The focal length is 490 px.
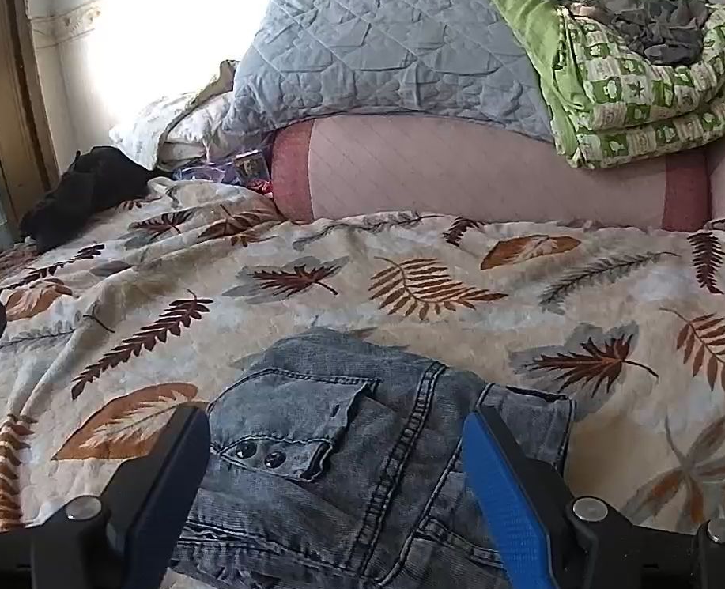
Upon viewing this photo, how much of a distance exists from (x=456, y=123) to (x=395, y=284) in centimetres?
33.5

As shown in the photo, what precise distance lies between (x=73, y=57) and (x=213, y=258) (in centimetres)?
103.4

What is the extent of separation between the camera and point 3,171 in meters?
1.085

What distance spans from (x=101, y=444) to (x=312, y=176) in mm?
611

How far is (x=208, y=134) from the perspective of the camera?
85.9 cm

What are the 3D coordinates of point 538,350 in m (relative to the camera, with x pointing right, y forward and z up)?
(0.174, 0.457, -0.056)

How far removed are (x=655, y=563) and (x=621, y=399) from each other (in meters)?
0.357

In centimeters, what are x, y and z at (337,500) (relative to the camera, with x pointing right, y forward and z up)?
(-1.3, 26.8, -12.2)

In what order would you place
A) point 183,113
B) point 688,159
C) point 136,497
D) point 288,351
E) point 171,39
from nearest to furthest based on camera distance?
point 136,497, point 288,351, point 688,159, point 183,113, point 171,39

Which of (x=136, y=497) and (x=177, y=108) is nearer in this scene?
(x=136, y=497)

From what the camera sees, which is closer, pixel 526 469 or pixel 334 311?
pixel 526 469

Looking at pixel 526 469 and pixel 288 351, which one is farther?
pixel 288 351

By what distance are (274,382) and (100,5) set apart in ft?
4.291

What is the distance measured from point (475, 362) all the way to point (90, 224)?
805 millimetres

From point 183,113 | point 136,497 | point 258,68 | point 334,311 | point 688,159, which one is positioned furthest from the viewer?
point 183,113

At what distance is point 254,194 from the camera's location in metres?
0.886

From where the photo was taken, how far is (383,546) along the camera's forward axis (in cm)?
23.2

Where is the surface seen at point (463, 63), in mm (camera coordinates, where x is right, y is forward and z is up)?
(165, 701, 365)

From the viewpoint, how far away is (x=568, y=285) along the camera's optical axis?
559 mm

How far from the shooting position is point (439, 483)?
0.278 m

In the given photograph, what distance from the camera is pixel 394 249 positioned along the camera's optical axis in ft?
2.263

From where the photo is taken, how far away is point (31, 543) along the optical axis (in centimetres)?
6.5

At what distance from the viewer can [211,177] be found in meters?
0.903
